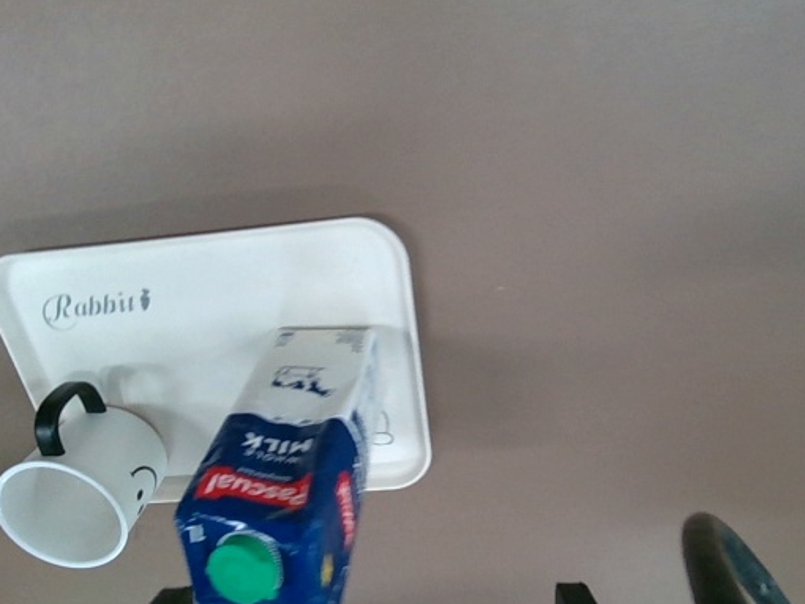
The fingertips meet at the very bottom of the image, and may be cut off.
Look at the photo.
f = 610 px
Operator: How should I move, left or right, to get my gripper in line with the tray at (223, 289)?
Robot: Left for the tray at (223, 289).
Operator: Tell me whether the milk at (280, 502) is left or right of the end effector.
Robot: That's left.
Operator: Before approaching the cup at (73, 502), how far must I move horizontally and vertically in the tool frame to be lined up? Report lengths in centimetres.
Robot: You'd move 25.6 centimetres left and 7.9 centimetres down.
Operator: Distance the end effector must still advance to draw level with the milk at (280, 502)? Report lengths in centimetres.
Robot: Looks like 13.1 centimetres.
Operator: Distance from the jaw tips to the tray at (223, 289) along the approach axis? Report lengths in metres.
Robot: Looks like 0.288 metres.
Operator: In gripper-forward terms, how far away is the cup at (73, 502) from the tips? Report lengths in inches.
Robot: Close to 12.2 inches.
